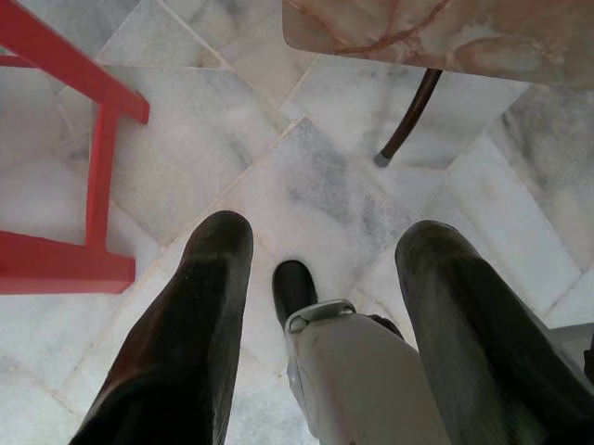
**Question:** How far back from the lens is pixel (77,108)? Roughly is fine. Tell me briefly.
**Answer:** Along the camera's viewing axis, pixel (77,108) is 25 in out.

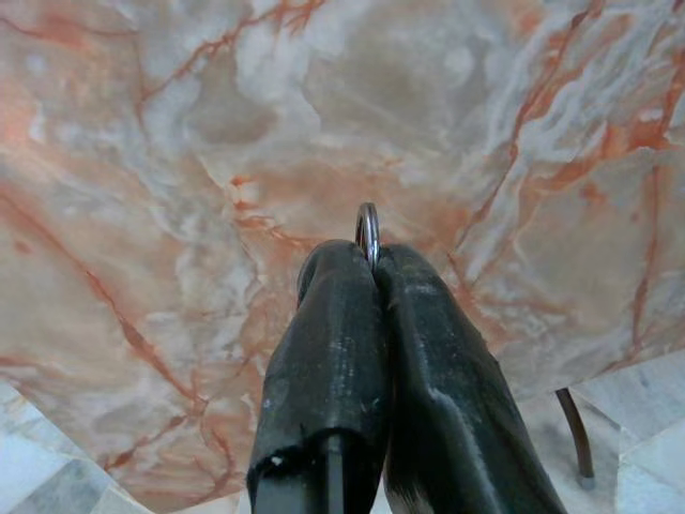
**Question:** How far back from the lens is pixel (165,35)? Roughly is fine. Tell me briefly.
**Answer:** Along the camera's viewing axis, pixel (165,35) is 11 in out.

